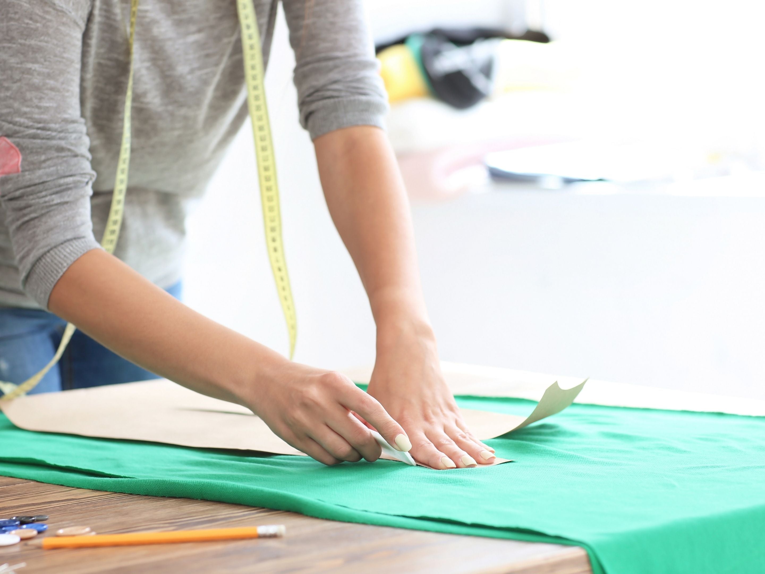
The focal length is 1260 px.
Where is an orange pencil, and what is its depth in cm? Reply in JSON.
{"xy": [161, 538], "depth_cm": 91.2}
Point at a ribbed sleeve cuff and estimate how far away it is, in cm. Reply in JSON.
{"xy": [345, 115], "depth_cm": 140.4}
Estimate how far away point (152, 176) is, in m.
1.572
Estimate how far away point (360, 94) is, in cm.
141.2
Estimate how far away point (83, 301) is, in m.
1.185
